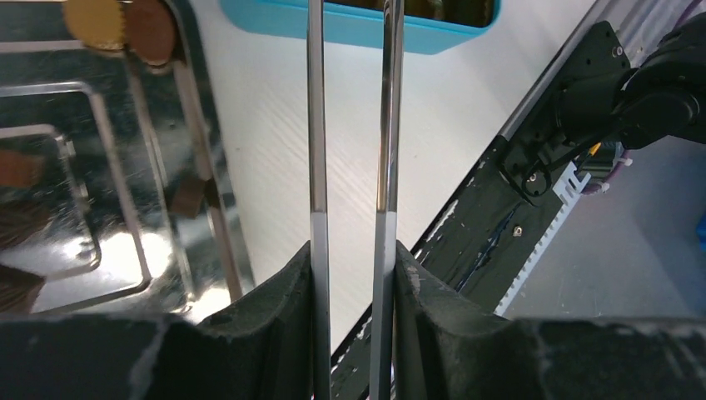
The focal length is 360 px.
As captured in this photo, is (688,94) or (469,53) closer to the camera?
(688,94)

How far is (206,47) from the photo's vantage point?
0.231 meters

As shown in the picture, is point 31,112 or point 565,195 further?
point 565,195

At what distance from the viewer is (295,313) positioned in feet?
0.261

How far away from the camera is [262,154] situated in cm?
25.3

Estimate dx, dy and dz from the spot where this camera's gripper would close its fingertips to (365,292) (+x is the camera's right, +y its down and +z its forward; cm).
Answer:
(0.8, 5.7, 15.2)

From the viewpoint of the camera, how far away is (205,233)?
24.4 centimetres

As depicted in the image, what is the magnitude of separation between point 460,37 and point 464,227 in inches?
6.39

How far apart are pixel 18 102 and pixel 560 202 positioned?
0.445m

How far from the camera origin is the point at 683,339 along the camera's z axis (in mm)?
33

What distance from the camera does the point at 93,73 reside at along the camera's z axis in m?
0.209

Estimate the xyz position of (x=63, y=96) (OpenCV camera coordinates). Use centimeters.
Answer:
(-16.9, -6.0, 20.4)

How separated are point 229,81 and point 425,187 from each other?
0.573 feet

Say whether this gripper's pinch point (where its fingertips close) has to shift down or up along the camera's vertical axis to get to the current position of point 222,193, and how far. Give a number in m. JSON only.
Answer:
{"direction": "up", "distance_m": 0.024}

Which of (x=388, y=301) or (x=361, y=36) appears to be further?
(x=361, y=36)

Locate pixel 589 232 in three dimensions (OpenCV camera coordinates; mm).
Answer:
(263, 36, 406)

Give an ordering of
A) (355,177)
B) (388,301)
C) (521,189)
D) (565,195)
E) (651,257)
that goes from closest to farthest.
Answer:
(388,301) < (355,177) < (521,189) < (565,195) < (651,257)

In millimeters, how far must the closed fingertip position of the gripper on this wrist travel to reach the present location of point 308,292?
52

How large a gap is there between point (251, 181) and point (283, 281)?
16.7cm

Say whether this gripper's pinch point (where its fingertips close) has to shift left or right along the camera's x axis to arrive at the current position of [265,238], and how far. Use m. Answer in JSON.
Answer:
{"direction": "left", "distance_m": 0.065}

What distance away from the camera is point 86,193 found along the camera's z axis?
0.214 metres

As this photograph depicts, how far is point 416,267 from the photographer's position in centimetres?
11.0

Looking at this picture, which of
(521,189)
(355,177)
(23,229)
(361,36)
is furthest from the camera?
(521,189)

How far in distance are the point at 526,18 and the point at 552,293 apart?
0.284 metres

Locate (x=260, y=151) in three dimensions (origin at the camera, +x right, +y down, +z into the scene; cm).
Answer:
(-6.9, -3.5, 25.2)

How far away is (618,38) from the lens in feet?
1.285
